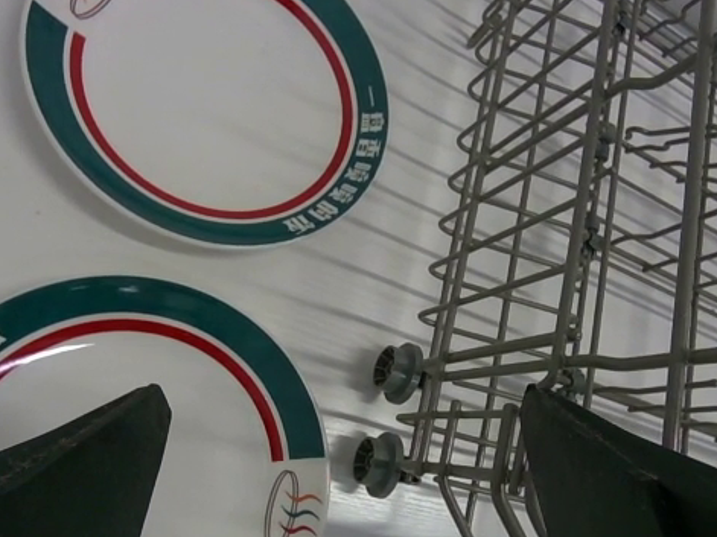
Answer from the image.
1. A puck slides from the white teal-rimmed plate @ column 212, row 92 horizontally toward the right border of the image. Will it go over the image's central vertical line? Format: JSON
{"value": "yes"}
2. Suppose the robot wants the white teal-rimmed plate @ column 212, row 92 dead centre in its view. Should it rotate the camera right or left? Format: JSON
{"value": "left"}
